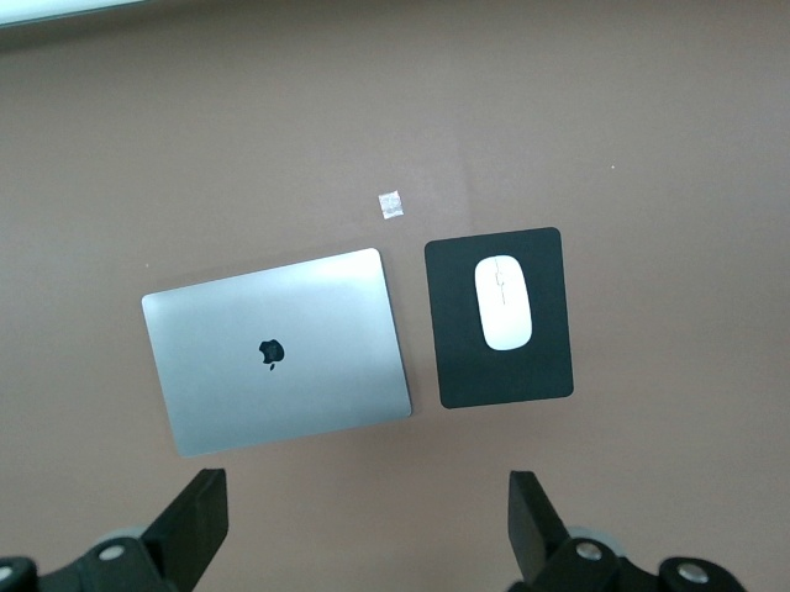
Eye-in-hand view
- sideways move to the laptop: 13.0 cm to the left
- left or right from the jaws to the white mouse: right
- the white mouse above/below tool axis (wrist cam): 2.9 cm up
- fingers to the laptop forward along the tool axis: 41.9 cm
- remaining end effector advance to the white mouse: 41.7 cm
